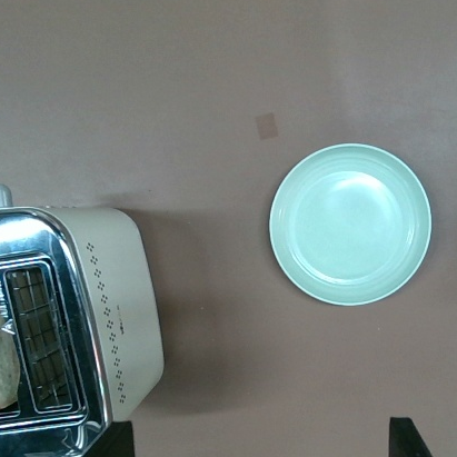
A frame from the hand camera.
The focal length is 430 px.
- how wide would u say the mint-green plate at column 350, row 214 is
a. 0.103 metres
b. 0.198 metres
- b
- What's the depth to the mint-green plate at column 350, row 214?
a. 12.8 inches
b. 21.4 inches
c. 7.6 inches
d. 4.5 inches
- b
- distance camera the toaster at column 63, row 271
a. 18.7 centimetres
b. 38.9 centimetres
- b
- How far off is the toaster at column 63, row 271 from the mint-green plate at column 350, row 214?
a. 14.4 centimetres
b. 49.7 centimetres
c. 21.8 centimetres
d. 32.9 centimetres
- d
